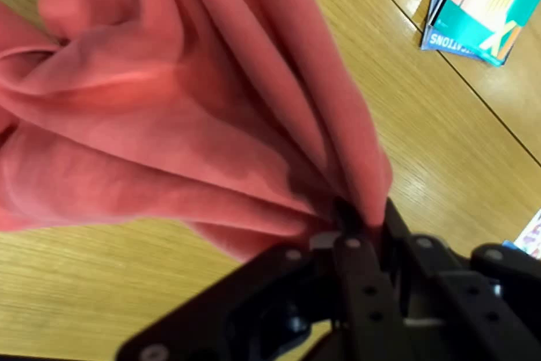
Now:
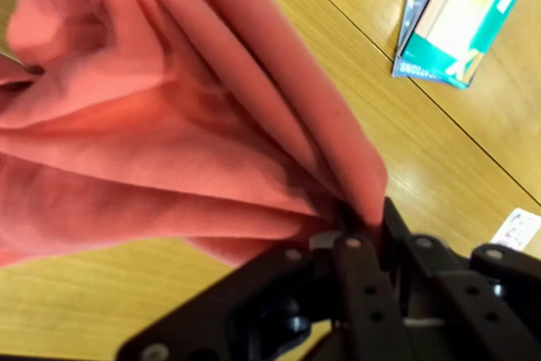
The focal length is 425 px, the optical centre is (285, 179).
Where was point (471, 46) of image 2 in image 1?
[509, 17]
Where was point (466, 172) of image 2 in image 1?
[495, 162]
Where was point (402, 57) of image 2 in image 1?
[433, 27]
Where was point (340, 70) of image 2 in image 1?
[364, 40]
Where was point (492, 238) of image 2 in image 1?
[520, 234]
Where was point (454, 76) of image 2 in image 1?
[489, 51]
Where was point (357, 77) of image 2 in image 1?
[382, 49]
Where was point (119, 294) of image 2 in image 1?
[116, 289]
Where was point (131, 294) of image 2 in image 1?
[130, 289]
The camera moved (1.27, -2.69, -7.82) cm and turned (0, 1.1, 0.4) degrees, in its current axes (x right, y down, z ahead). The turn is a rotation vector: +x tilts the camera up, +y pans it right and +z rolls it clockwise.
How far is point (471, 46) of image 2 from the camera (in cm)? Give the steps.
Match in image 1: (509, 17)
Lens distortion: small
Without the rotation = (509, 17) rotated by (0, -1.1, -0.4) degrees = (498, 17)
Shift in y = 17 - 46 = -29 px
Pixels from centre = 17 - 179 = -162 px
Depth = (focal length · move down - pixels from centre · move ahead) / shift = (425 · (-2.69) - (-162) · (-7.82)) / (-29) = (-1143.25 - 1266.84) / (-29) = -2410.09 / (-29) = 83.1 cm
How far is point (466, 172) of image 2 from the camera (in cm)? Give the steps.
Match in image 1: (495, 162)
Lens distortion: small
Without the rotation = (495, 162) rotated by (0, -1.1, -0.4) degrees = (485, 161)
Shift in x = 485 - 466 = 19 px
Pixels from centre = 485 - 285 = 200 px
Depth = (focal length · move right - pixels from centre · move ahead) / shift = (425 · 1.27 - 200 · (-7.82)) / 19 = (539.75 - (-1564)) / 19 = 2103.75 / 19 = 110.7 cm
